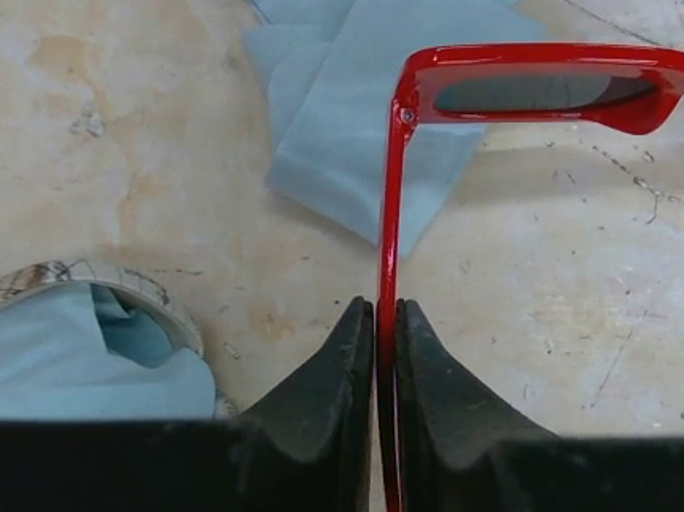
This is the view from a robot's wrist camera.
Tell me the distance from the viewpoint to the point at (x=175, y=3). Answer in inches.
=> 7.9
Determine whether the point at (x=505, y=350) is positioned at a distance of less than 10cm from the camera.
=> nope
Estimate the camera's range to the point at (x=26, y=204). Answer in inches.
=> 8.3
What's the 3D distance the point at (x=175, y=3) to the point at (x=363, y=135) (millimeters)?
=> 84
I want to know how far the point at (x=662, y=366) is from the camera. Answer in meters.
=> 0.173
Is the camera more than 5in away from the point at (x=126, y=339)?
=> yep
